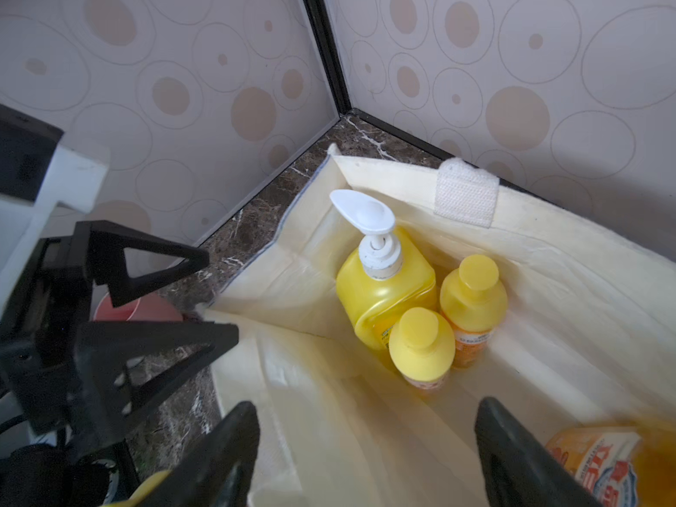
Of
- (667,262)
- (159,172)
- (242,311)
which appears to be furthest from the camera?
(159,172)

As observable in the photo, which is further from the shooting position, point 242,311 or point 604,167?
point 604,167

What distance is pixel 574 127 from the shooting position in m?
0.379

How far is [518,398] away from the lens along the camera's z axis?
1.145 feet

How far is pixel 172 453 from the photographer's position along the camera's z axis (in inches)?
17.93

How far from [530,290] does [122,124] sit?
2.059 feet

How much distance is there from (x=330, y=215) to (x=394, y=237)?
0.054 meters

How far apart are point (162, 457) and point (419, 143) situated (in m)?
0.689

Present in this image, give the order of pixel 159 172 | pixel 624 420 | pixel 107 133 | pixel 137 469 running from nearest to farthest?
pixel 624 420, pixel 137 469, pixel 107 133, pixel 159 172

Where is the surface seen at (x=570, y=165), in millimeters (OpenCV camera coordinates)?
(366, -128, 418)

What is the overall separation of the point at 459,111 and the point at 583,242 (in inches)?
17.55

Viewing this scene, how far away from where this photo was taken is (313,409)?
0.213m

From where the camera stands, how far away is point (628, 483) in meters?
0.161

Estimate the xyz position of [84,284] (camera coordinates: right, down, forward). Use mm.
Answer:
(-154, 18, 194)

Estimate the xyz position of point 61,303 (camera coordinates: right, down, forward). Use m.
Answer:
(-0.159, 0.027, 0.185)

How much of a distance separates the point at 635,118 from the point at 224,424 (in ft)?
1.650

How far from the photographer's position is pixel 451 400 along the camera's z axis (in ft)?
1.212

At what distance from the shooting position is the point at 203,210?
0.685 meters

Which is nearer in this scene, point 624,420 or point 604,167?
point 624,420

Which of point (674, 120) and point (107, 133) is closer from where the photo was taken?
point (674, 120)

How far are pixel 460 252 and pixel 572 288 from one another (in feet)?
0.271

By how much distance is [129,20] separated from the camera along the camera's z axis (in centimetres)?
45.5

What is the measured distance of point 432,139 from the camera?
612mm
